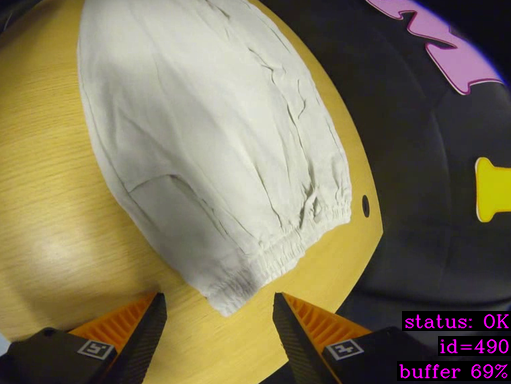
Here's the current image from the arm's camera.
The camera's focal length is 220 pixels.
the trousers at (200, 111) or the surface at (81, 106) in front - the surface at (81, 106)
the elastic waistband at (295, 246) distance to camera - 211 millimeters
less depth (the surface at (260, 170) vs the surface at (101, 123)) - the surface at (101, 123)
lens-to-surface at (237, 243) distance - 170 millimeters
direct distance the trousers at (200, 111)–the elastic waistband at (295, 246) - 171 millimeters
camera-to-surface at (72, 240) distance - 94 millimeters
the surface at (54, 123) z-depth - 92 millimeters
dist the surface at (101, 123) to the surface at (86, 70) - 64 millimeters
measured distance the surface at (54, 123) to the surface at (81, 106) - 25 millimeters
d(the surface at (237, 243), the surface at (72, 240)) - 125 millimeters
